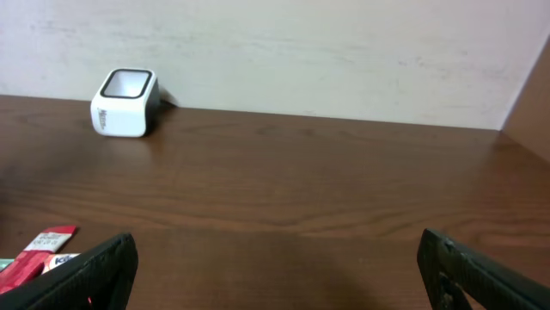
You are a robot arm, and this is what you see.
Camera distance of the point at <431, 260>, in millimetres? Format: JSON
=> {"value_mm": 87}
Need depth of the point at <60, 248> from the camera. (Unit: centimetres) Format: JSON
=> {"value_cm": 27.6}
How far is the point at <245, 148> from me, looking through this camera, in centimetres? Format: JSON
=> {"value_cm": 46.8}
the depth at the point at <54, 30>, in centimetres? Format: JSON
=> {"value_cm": 51.7}
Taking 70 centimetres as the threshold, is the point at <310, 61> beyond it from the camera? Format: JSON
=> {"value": false}
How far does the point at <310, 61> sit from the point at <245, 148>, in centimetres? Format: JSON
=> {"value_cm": 22.3}
